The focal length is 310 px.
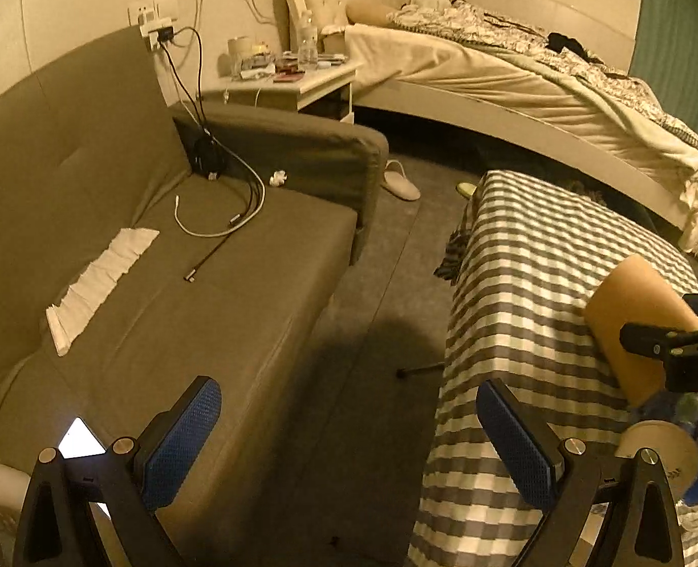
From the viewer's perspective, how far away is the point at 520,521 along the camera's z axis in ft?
0.377

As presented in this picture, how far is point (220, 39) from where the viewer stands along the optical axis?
0.736 meters

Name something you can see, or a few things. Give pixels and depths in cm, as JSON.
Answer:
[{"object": "nightstand", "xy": [309, 81], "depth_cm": 73.0}]

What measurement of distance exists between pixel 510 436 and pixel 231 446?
1.173 feet

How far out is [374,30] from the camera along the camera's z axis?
0.956 m

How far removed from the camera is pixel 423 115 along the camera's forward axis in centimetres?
110.5

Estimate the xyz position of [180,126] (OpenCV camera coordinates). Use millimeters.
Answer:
(-416, -392, 620)

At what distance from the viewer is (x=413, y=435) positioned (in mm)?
617

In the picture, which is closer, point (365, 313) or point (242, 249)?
point (242, 249)

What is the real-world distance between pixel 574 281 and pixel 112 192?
2.555ft

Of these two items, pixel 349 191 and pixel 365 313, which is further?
pixel 365 313

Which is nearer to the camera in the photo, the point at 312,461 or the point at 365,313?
the point at 312,461

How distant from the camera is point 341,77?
2.969ft

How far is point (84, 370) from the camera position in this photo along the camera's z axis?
35.0cm

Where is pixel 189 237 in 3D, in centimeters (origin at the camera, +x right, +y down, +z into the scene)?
(-30.7, -9.0, 53.9)

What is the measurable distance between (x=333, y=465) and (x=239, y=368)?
33.9 cm

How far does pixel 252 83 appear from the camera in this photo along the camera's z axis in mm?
729

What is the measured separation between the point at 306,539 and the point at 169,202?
2.568 feet
